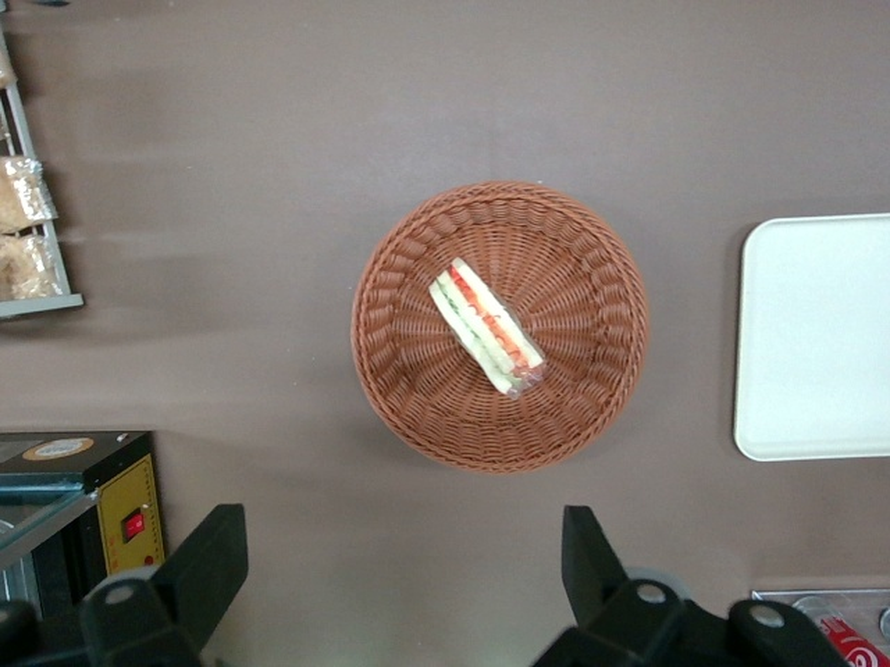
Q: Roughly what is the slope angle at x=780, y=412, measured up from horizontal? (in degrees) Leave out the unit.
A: 1
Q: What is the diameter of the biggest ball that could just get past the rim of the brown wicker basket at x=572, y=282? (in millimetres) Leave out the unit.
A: 273
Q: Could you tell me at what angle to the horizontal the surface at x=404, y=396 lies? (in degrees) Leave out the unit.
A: 56
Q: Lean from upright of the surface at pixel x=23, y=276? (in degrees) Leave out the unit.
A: 80
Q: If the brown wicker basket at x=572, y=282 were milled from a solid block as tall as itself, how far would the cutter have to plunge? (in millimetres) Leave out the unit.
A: 45
